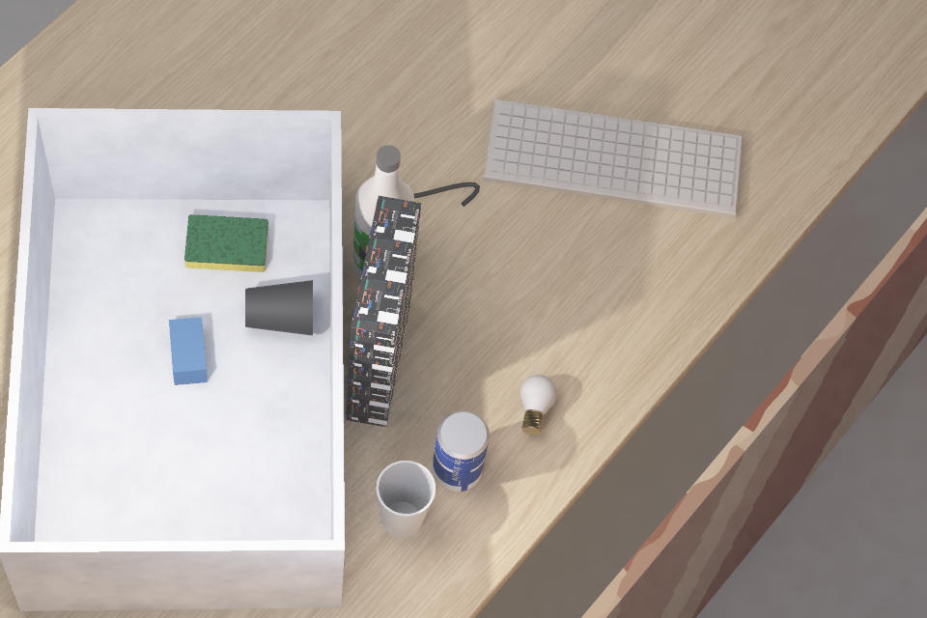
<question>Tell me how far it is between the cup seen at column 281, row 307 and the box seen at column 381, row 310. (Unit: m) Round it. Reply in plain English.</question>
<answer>I get 0.3m.</answer>
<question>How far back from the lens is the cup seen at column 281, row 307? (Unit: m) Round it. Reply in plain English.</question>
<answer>Its depth is about 2.7m.</answer>
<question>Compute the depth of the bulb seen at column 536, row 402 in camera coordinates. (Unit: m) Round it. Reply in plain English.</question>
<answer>About 2.7m from the camera.</answer>
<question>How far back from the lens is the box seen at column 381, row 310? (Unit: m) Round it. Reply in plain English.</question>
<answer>2.5m.</answer>
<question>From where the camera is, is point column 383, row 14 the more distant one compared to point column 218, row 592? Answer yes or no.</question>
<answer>Yes.</answer>
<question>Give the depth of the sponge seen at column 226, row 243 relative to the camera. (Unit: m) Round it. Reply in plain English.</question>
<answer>Around 2.8m.</answer>
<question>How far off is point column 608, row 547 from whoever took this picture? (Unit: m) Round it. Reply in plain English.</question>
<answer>I'd estimate 3.5m.</answer>
